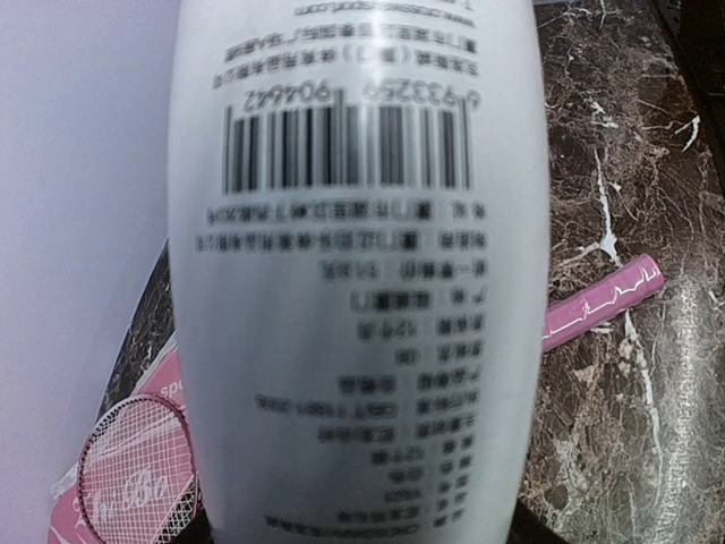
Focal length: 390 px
(1) How far is the spot at (509,326) away from the spot at (93,421)?
(a) 948 mm
(b) 655 mm
Solution: b
(2) How far is the spot at (580,433) away from the spot at (653,473)?
(a) 33 mm
(b) 10 mm
(c) 60 mm
(d) 18 mm
Solution: c
(3) How far is the spot at (588,329) away from the spot at (653,394)?
(a) 67 mm
(b) 129 mm
Solution: a
(4) How far into the scene is the spot at (93,421), counting from the camera?
(a) 489 mm
(b) 1946 mm
(c) 976 mm
Solution: a
(5) If I'm looking through this camera, how far away is the spot at (653,394)?
(a) 195 mm
(b) 331 mm
(c) 560 mm
Solution: a
(6) Compute the depth of the spot at (580,433) in camera coordinates.
(a) 211 mm
(b) 120 mm
Solution: a
(7) Checking: how far is the spot at (588,329) from my camera right now?
(a) 227 mm
(b) 130 mm
(c) 75 mm
Solution: a
